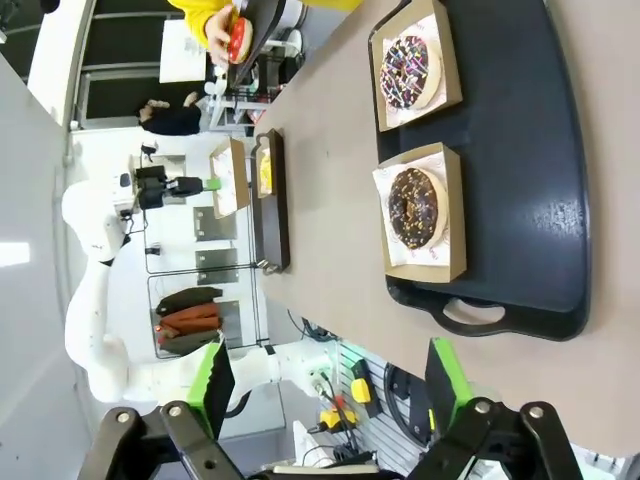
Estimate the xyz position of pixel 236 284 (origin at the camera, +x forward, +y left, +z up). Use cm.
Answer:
(446.5, 106.0, -45.2)

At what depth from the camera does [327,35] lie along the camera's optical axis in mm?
2480

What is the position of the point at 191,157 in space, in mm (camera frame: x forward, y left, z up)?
(4201, 1598, 1123)

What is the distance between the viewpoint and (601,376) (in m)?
0.228

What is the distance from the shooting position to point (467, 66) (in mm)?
338

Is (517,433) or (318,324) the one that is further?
(318,324)

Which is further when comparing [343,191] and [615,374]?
[343,191]

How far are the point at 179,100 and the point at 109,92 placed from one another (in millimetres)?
948

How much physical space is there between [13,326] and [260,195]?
2.716 metres

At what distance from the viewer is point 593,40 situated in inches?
7.95

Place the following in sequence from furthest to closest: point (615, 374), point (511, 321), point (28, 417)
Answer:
point (28, 417), point (511, 321), point (615, 374)

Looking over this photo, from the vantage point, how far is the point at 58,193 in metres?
3.372

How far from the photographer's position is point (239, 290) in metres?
4.483

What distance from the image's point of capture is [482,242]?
1.159 ft

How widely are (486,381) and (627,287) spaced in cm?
19.7

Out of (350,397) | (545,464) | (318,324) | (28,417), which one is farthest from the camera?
(28,417)

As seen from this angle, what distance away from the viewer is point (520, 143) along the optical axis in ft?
0.968

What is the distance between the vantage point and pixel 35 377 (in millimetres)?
2381

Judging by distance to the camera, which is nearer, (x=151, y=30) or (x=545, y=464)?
(x=545, y=464)

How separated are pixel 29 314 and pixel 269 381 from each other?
9.500 feet

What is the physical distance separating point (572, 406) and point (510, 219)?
0.190 meters

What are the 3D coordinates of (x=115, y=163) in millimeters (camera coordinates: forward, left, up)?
(3834, 2488, 1029)

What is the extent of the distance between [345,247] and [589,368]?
462 mm
